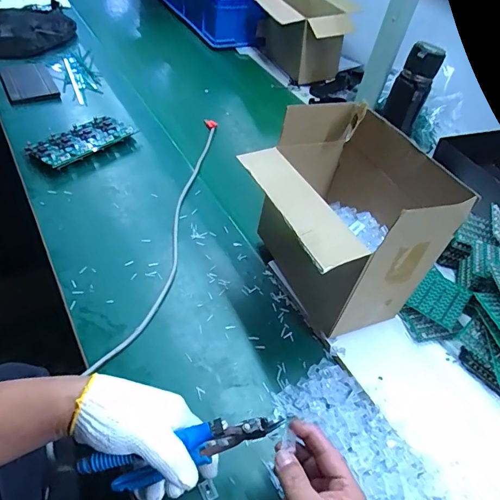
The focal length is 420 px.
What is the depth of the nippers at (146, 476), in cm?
40.8
